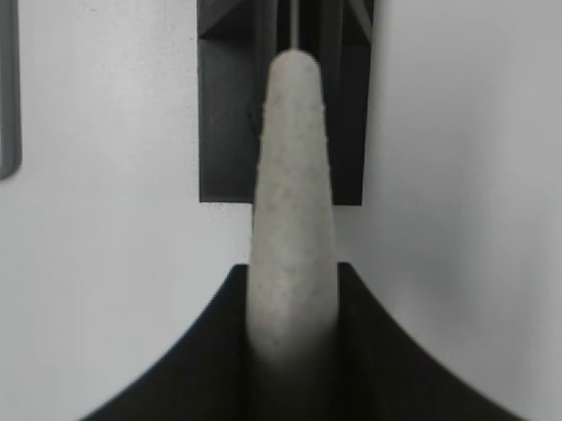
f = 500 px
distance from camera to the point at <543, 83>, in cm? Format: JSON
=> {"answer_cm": 23.6}
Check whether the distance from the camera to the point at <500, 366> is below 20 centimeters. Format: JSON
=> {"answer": false}
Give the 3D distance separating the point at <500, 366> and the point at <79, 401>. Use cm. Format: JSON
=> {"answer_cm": 22.4}
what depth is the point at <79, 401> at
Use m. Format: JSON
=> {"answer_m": 0.268}
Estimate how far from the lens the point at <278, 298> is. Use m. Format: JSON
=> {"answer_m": 0.088}
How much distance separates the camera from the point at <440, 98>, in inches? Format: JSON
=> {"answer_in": 9.3}
